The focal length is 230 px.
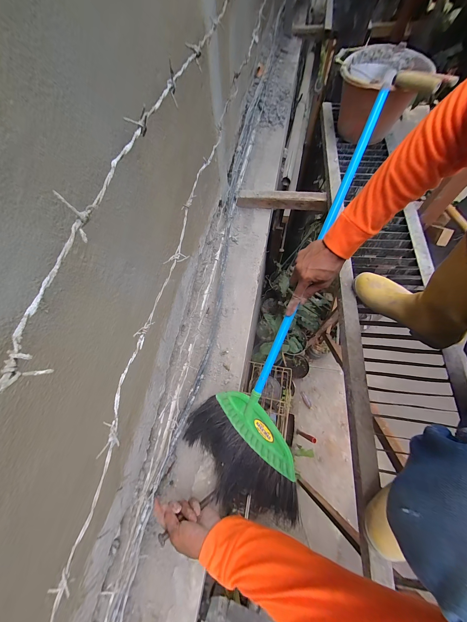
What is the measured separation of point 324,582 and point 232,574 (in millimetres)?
154

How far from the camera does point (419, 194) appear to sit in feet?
1.20

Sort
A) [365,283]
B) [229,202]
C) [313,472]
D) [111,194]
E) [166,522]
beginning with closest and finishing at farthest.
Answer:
[111,194] → [166,522] → [365,283] → [229,202] → [313,472]

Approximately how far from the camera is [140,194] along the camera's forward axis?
34.2 cm

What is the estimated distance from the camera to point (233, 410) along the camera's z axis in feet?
1.80

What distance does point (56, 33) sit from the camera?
0.625 ft

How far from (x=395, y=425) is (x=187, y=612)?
99.3 cm

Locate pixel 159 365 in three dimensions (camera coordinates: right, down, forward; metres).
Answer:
(-0.172, 0.126, 0.529)

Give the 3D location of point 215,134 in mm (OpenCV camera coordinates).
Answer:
(-46, -445, 573)

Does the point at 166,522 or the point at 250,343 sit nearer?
the point at 166,522

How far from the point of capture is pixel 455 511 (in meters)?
0.15

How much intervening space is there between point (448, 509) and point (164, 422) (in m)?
0.56

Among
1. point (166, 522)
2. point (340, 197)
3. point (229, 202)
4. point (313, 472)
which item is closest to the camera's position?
point (166, 522)

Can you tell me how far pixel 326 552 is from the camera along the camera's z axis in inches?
67.27

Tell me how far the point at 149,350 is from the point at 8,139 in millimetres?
366

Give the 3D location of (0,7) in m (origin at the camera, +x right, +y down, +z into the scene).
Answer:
(-0.156, -0.204, 0.152)

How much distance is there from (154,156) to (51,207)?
0.22m

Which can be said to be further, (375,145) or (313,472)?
(313,472)

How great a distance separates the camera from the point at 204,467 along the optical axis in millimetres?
568

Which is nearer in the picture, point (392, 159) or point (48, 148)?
point (48, 148)

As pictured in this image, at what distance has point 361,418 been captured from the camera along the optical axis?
1.646 feet

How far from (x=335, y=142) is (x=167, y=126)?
814 millimetres

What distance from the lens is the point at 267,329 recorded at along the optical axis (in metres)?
2.10
